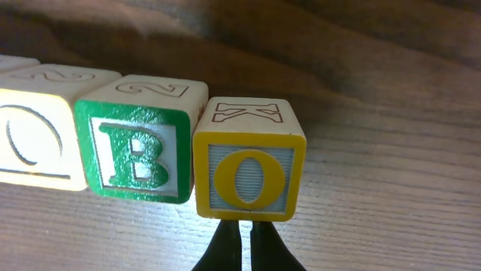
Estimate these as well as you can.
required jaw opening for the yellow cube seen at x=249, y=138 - 0.029m
